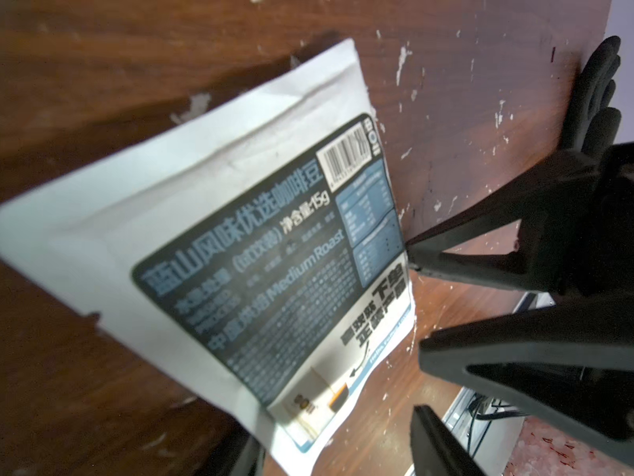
How far into the scene is the spot at pixel 193,344, counting from the camera (cm)? Answer in JSON.
Answer:
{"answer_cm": 7.1}
What's the depth to the spot at pixel 207,32 (cm)? Answer in JSON.
Answer:
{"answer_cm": 6.6}
The spot at pixel 577,79 closer than 14 cm to the lens? Answer in JSON.
Answer:
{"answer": false}
When you look at this picture and think about how far things are from the camera, which would you say is nearer, the spot at pixel 369,314 or the spot at pixel 292,277? Answer in JSON.
Answer:
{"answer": "spot at pixel 292,277"}
